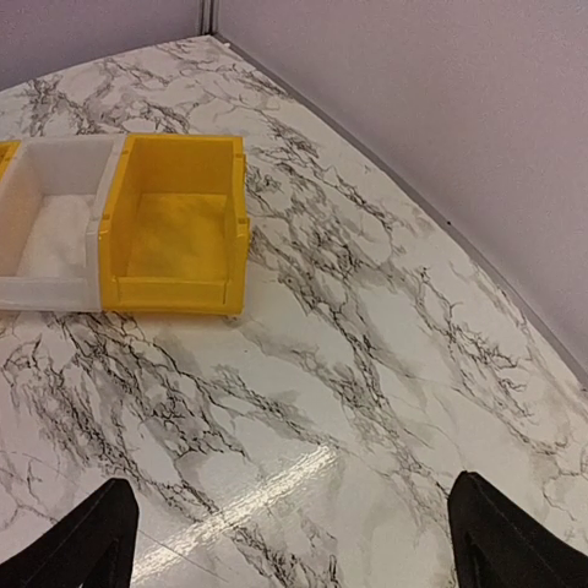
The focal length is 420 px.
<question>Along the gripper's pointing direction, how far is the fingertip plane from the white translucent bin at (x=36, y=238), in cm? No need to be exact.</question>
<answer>Around 31 centimetres forward.</answer>
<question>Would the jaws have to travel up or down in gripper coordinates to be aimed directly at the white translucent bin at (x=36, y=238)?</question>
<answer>It's down.</answer>
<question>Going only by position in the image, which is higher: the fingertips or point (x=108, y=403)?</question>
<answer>Point (x=108, y=403) is higher in the image.</answer>
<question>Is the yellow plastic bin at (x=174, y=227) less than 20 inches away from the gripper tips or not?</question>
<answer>yes</answer>
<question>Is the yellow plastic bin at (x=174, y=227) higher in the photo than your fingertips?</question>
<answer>Yes.</answer>
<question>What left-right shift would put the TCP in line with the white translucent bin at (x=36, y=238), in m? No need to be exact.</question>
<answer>Probably 0.27 metres to the left.</answer>
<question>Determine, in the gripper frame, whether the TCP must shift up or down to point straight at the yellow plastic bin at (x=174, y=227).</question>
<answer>It's down in the gripper's frame.</answer>
